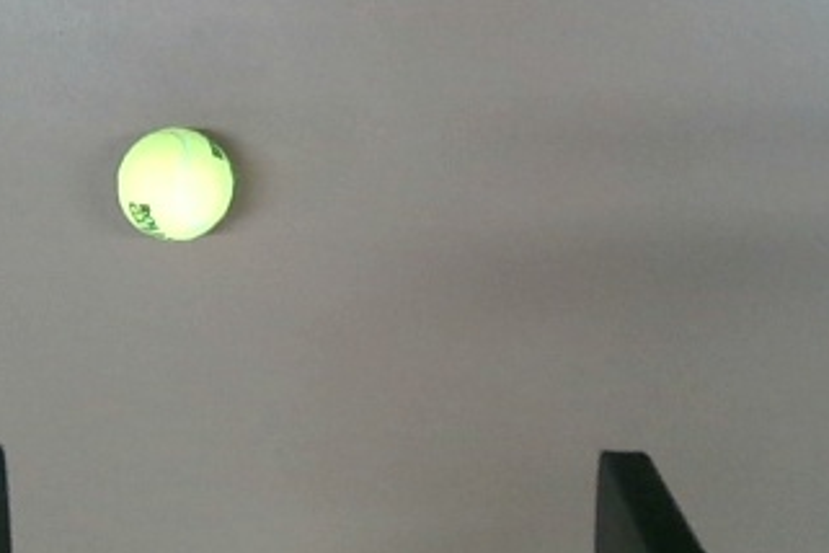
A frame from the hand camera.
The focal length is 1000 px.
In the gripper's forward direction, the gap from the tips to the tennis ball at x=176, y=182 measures 41.7 centimetres.
